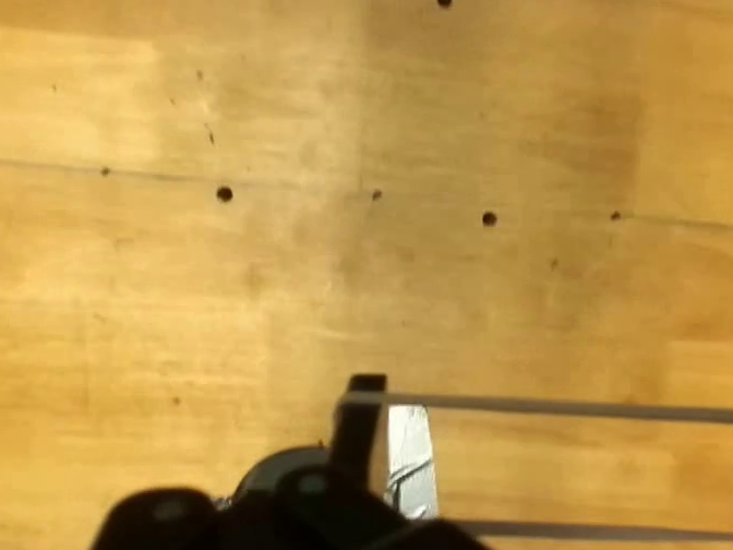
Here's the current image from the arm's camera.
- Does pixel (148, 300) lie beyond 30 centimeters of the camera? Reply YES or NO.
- YES
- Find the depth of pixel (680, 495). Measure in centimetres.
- about 51.2 centimeters
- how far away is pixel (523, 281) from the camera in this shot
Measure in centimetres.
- about 49.4 centimeters
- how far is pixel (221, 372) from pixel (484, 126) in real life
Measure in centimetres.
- about 22.3 centimeters
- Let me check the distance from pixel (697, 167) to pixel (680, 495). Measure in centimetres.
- about 21.7 centimeters
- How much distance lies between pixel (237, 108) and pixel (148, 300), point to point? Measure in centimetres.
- about 12.9 centimeters
